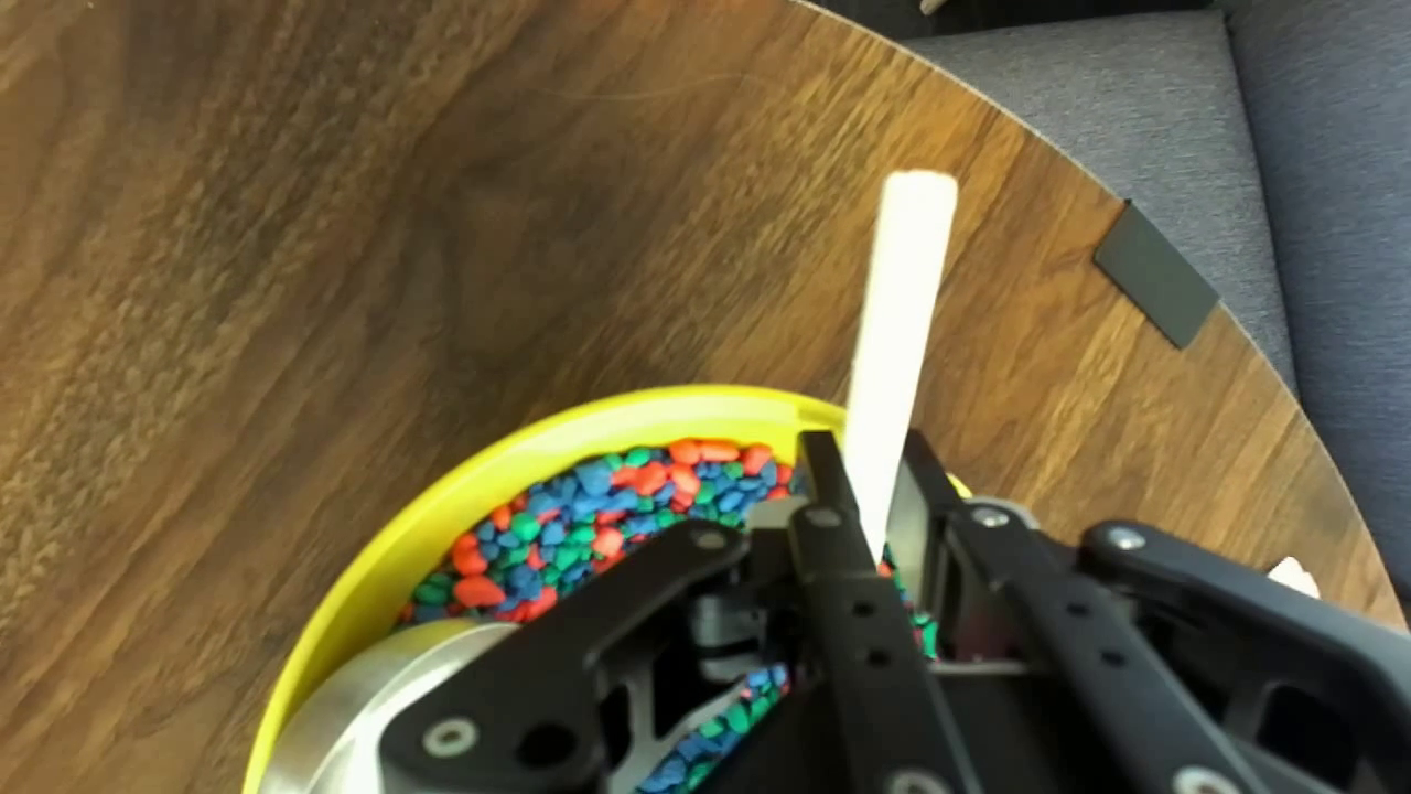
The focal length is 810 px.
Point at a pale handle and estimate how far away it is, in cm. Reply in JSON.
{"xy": [903, 309], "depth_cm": 14.1}
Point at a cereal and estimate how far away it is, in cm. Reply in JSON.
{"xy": [617, 496], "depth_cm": 18.6}
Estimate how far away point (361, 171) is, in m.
0.209
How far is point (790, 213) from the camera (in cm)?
24.2
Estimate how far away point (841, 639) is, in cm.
9.2
